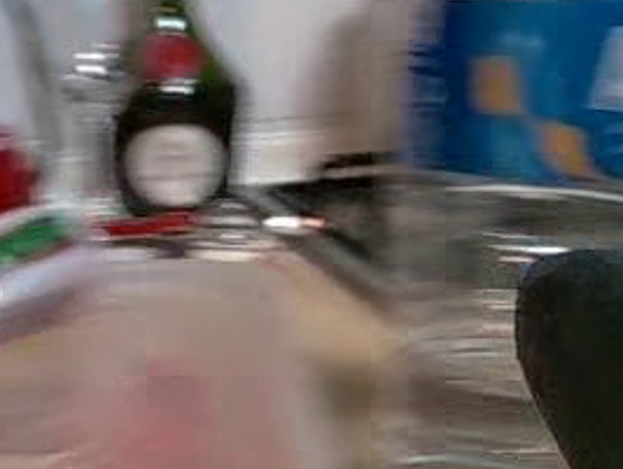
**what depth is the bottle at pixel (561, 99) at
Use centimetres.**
about 18.9 cm

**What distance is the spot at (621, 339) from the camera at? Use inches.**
about 3.5 in

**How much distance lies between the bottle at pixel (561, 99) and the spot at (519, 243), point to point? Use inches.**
about 1.2 in

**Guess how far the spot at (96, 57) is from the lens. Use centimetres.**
about 58.3 cm

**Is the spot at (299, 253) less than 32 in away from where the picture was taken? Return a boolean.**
true

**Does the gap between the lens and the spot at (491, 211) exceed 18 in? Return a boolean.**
false

